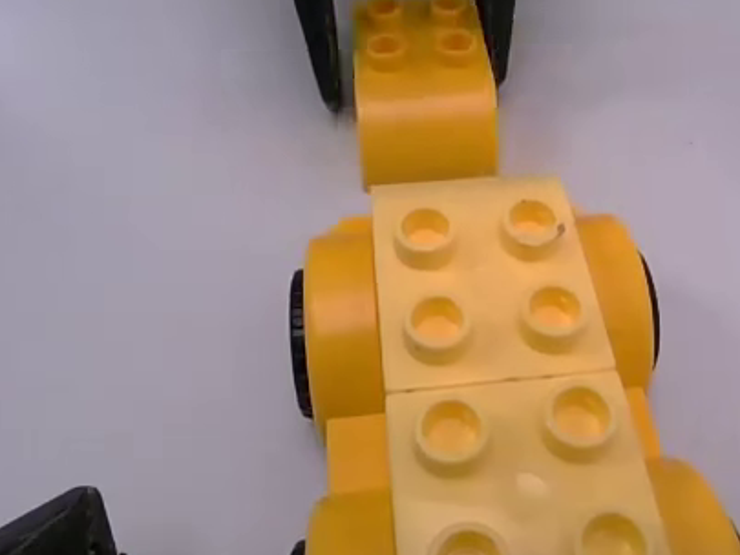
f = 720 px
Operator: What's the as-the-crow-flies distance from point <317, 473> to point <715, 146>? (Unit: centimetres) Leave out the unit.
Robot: 12.4
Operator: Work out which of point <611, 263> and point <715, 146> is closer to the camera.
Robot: point <611, 263>
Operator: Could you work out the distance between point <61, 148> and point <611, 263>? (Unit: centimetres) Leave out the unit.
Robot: 14.0
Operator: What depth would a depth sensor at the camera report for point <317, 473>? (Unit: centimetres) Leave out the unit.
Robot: 13.0
